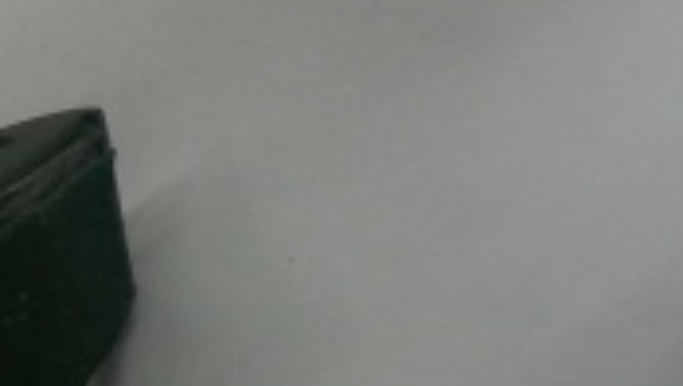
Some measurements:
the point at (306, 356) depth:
97 millimetres
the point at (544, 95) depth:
105 millimetres
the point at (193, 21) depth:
115 millimetres
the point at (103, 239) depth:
85 millimetres
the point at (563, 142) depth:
102 millimetres
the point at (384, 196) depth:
102 millimetres
